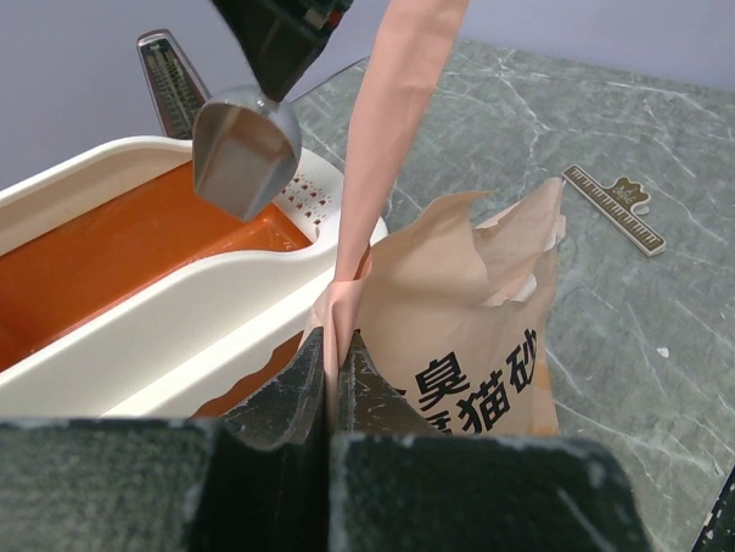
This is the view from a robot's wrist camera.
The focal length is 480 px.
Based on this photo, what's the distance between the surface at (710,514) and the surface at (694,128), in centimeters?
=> roughly 46.3 cm
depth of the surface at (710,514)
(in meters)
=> Maybe 0.312 m.
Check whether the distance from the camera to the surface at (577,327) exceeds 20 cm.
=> Yes.
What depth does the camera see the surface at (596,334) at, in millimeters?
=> That's 415 mm.
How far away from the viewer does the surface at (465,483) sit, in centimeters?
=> 3.2 cm, roughly.
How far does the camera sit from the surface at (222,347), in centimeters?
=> About 32.8 cm.
